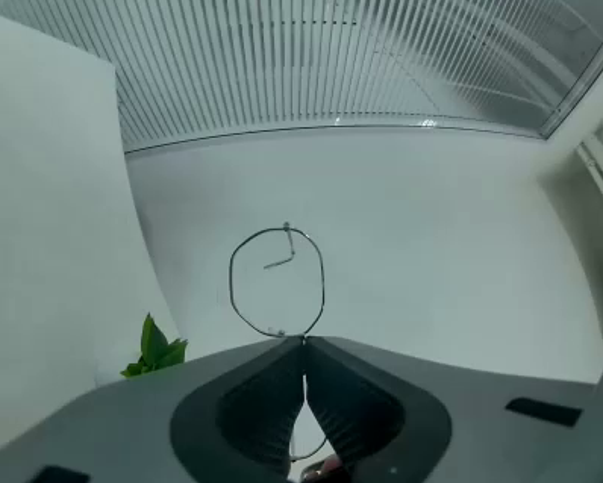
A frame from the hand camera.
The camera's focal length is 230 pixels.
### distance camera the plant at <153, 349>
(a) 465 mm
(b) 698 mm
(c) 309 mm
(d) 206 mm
c

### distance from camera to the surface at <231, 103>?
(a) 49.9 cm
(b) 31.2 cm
a

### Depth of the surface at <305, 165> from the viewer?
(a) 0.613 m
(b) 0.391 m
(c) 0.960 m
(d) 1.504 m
a

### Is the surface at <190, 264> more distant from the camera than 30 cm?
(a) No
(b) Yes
b

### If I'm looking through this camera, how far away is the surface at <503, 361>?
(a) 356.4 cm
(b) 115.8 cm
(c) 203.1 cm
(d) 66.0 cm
d

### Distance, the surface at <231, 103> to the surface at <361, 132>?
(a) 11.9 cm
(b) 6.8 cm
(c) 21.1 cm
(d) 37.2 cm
d

